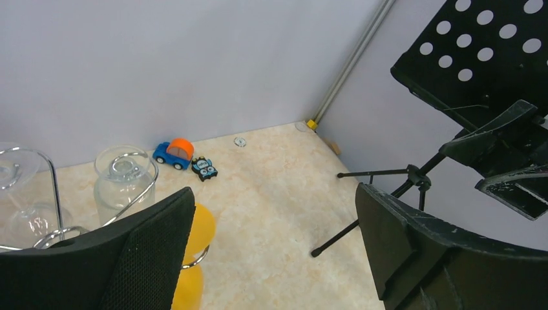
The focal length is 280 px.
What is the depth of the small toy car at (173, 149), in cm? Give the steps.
True size: about 7.5 cm
Edge pixels: (169, 164), (178, 138)
Size in the image = sqrt((178 - 169)^2 + (164 - 138)^2) = 28 px
Distance = focal length * true size / size in the image = 280 * 7.5 / 28 = 75.0 cm
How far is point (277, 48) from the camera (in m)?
0.76
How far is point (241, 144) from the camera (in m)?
0.91
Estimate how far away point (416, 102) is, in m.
0.86
